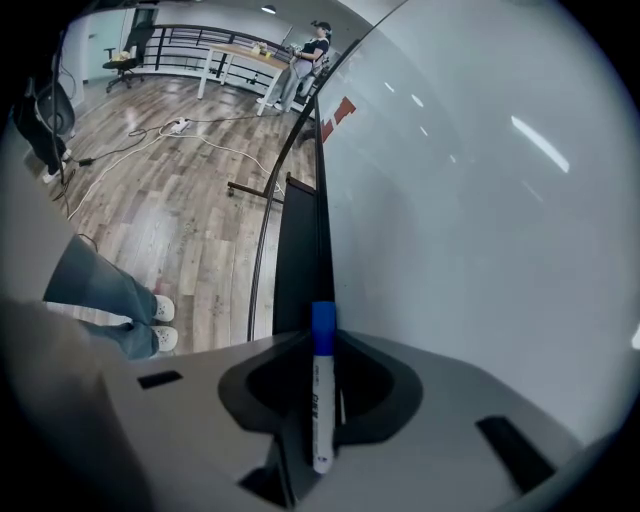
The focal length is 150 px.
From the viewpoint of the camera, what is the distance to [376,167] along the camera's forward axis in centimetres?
12.0

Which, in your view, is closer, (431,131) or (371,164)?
(431,131)

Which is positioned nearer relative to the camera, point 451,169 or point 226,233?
point 451,169

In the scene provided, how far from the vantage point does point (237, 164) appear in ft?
3.682

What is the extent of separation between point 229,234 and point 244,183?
0.499 m

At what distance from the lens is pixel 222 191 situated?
38.19 inches

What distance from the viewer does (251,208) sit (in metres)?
1.074

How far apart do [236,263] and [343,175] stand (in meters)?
0.929

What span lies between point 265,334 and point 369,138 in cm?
100.1

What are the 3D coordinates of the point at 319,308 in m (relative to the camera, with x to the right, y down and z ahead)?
(-0.003, 0.039, 0.110)

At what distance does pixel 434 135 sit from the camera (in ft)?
0.246

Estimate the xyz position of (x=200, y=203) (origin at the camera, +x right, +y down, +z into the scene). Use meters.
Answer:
(-0.843, -0.364, 0.845)

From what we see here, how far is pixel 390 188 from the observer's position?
10.4 cm

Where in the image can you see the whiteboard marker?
[322,405]

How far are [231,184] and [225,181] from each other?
0.429ft

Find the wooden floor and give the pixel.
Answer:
(171, 201)

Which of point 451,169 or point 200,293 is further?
point 200,293

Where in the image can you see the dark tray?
[298, 255]

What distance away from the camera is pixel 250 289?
877 millimetres

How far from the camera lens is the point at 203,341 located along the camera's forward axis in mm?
617
